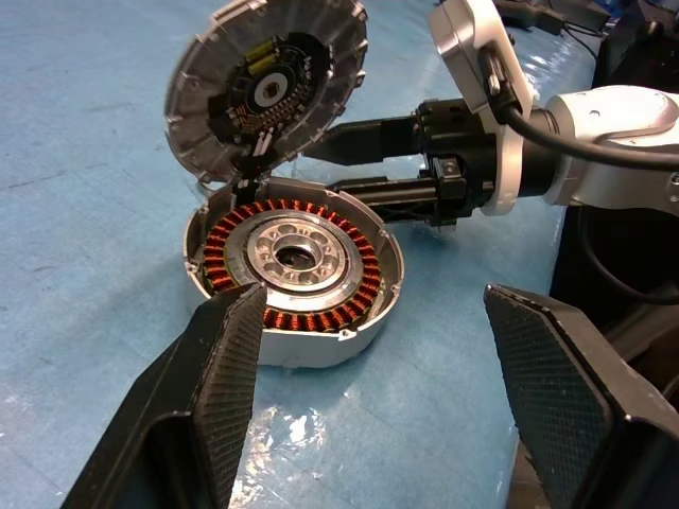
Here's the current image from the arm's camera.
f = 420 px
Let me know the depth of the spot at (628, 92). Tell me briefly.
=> About 19.8 cm from the camera.
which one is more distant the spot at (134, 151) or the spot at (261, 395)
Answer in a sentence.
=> The spot at (134, 151) sits farther back.
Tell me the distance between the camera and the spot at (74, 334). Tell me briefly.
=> 15.5 cm or so.
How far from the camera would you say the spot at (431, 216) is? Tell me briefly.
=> Close to 22.2 cm.
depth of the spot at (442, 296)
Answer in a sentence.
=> The camera is 22.3 cm from the spot at (442, 296).
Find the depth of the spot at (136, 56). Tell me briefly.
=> Roughly 31.2 cm from the viewpoint.
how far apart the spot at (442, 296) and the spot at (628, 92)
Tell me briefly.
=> Estimated: 13.2 cm.
